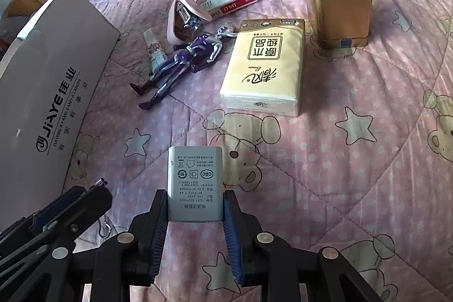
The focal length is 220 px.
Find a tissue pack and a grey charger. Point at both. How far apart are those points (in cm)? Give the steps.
Tissue pack: pixel (266, 65), depth ~ 13.1 cm
Grey charger: pixel (195, 183), depth ~ 11.4 cm
Offset across the image ~ 8.4 cm
Depth offset = 13.1 - 11.4 = 1.7 cm
Straight-line distance = sqrt(offset across the image**2 + depth offset**2) = sqrt(8.4**2 + 1.7**2) = 8.6 cm
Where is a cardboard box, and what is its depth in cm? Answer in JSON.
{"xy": [41, 111], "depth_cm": 19.4}
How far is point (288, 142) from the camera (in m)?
0.132
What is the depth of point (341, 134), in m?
0.117
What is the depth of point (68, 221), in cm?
10.8
